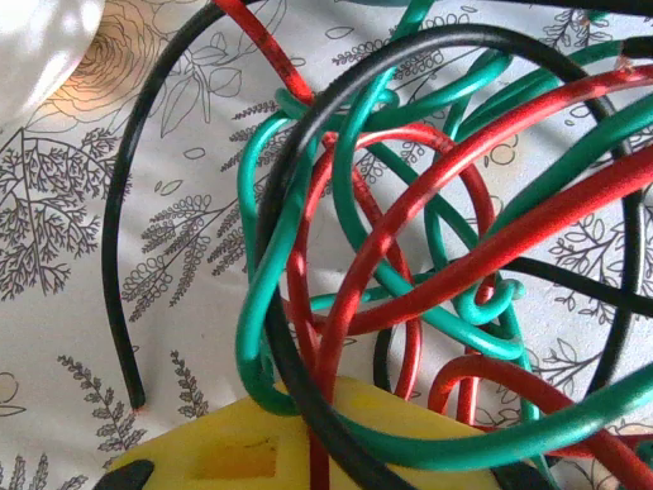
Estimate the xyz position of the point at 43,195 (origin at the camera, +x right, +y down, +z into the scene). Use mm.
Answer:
(-74, -13, 125)

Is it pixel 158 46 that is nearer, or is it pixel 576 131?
pixel 576 131

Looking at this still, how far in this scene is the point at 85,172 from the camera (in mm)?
124

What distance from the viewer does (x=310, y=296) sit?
11.0 centimetres

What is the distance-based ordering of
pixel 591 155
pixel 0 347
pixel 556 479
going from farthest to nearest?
pixel 0 347 > pixel 556 479 > pixel 591 155

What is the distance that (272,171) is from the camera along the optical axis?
2.75 inches

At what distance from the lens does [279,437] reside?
0.233 feet

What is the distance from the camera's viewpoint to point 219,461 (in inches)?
2.83

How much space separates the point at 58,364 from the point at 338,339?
80 mm

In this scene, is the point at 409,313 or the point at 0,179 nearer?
the point at 409,313

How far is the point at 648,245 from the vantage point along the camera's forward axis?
0.102 meters

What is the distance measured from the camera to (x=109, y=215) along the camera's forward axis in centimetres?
10.7

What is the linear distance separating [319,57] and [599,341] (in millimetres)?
89

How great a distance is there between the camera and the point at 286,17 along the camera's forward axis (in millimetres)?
126

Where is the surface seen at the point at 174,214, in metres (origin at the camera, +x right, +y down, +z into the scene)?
(-0.037, -0.007, 0.118)

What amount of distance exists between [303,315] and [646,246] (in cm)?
7.4

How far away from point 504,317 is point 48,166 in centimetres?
11.7

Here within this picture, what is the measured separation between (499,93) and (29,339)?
0.395ft

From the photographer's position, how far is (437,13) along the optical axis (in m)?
0.120

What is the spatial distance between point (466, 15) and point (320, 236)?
0.065 metres

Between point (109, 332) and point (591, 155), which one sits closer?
point (591, 155)

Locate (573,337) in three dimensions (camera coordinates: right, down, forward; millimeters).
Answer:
(50, 18, 101)

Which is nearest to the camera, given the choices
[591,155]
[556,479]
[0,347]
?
[591,155]
